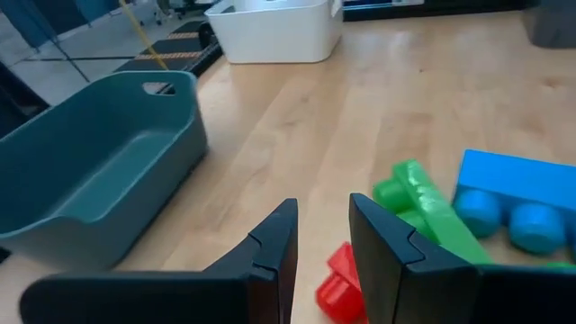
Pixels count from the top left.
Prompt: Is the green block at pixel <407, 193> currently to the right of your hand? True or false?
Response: true

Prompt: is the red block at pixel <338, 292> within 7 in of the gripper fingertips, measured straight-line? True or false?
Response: true

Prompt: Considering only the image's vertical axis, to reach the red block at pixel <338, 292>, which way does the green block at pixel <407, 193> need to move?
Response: down

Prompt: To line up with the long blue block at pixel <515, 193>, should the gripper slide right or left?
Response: right

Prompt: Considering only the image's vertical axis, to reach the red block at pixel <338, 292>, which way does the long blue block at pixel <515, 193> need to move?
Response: down

